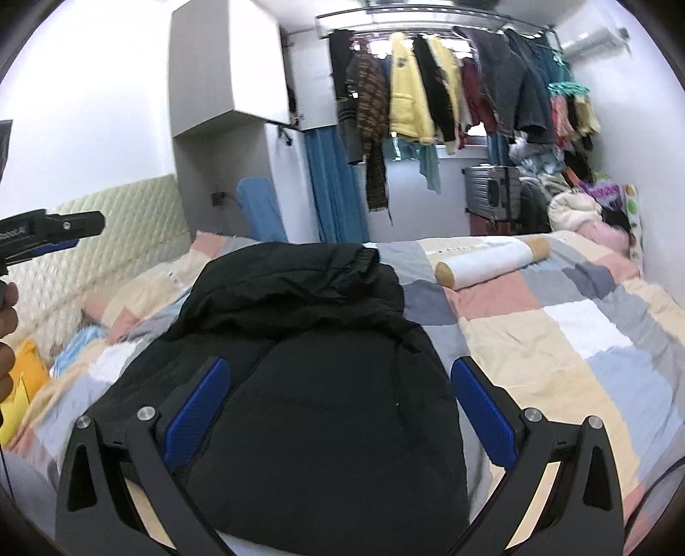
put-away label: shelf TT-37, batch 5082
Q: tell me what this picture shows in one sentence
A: a gripper with blue pads is held over a black puffy jacket laid out on a bed with a patchwork-style cover, with clothes hanging on a rail behind it.
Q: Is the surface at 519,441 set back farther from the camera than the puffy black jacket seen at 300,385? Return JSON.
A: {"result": false}
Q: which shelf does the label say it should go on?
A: shelf TT-37
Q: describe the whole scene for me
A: it's a bedroom with white walls, a cream quilted headboard and a bed covered in pastel and grey patches, with a black jacket spread out on top. behind the bed there's a rail full of hanging clothes, a grey cabinet, a blue curtain and a pile of clothes and soft things in the corner. part of a hand and some dark equipment show at the left edge.
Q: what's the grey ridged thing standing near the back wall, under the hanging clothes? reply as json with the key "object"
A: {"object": "suitcase"}
